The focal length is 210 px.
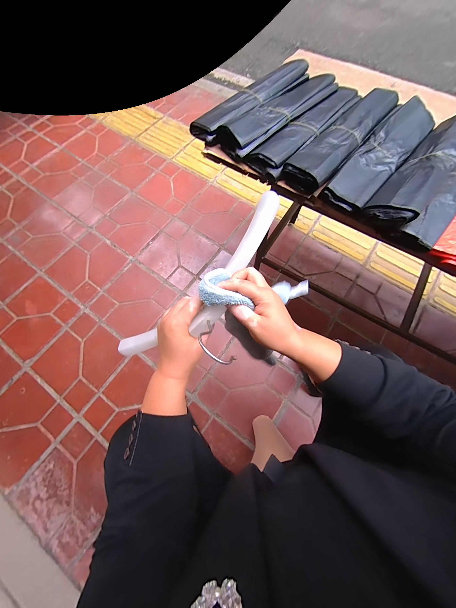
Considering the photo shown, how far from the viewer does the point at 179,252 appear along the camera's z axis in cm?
102.0

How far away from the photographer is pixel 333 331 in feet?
3.094

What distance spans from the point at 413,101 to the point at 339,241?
0.605 meters

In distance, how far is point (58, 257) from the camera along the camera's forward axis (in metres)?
1.026

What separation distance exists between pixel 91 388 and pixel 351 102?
1.206 metres

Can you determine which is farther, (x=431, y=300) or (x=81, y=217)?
(x=81, y=217)

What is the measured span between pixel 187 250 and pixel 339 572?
1023 millimetres

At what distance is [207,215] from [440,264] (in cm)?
96.5

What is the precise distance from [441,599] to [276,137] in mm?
641

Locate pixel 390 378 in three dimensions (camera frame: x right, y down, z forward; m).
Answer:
(0.221, 0.101, 0.280)

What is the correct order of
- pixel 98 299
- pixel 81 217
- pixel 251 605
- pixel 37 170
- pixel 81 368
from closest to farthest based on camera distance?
pixel 251 605 < pixel 81 368 < pixel 98 299 < pixel 81 217 < pixel 37 170

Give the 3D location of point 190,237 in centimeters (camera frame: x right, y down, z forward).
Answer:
(-18.9, -34.0, 104.8)

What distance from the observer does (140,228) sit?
107.4 cm

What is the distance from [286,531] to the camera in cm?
18.9

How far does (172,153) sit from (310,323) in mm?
1286

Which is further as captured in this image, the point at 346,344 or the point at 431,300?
the point at 431,300

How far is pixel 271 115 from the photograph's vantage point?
473mm

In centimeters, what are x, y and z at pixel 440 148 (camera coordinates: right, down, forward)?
(40.0, -29.2, 38.7)

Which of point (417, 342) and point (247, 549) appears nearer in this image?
point (247, 549)

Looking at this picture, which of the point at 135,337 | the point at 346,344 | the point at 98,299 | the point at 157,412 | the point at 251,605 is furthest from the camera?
the point at 98,299

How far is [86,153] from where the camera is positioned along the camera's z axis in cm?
128.7

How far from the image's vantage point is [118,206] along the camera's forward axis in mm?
1130

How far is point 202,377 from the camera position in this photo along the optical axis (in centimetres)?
81.9
